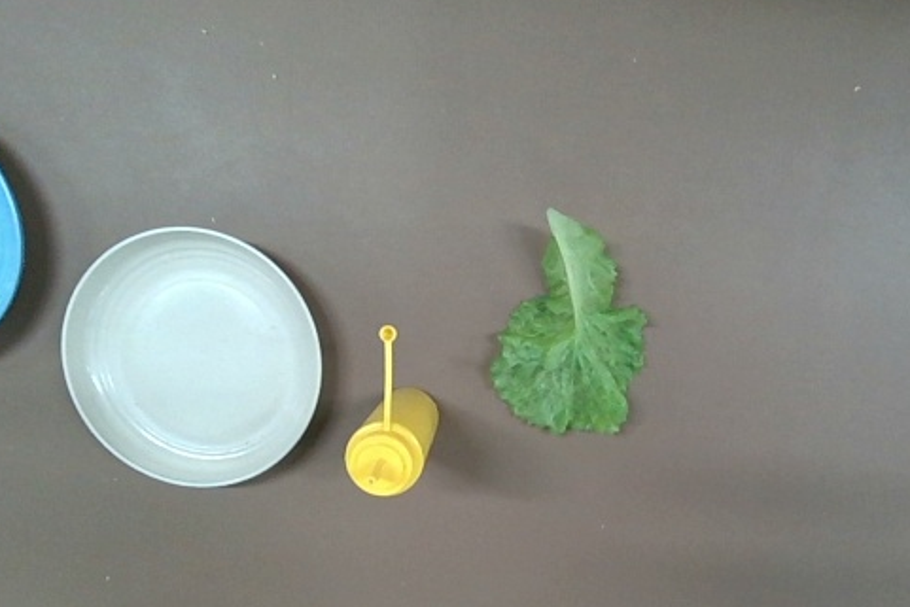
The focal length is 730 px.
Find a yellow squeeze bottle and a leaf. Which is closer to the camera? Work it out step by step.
Yellow squeeze bottle: pixel (388, 449), depth ≈ 43.7 cm
Leaf: pixel (572, 352), depth ≈ 55.6 cm
Comparison: 43.7 < 55.6
Closer: yellow squeeze bottle
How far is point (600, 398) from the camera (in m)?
0.567
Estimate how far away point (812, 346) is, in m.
0.576
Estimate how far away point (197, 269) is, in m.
0.558
